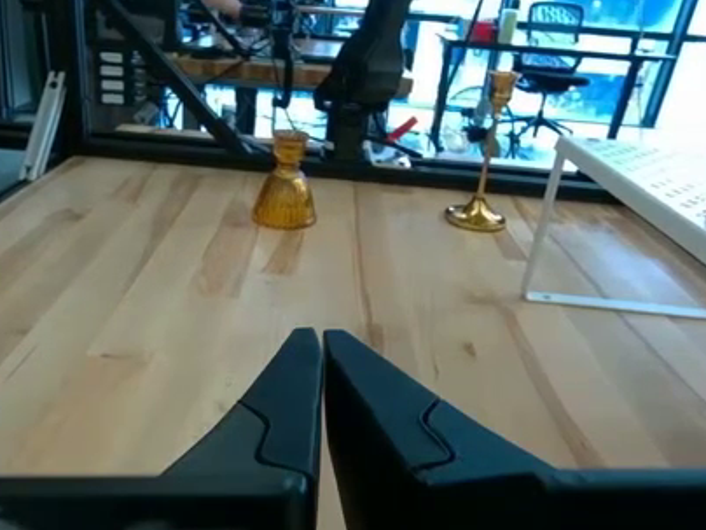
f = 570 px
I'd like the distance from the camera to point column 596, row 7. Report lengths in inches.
Roughly 128.5 in from the viewpoint.
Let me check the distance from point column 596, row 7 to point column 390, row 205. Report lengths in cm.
Around 317.5 cm, point to point.
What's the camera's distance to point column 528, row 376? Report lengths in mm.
About 398 mm from the camera.
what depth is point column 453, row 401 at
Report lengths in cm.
It's roughly 36.3 cm from the lens.
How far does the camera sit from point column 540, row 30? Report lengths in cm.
Point column 540, row 30 sits about 327.9 cm away.
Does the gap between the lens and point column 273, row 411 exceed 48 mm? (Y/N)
Y
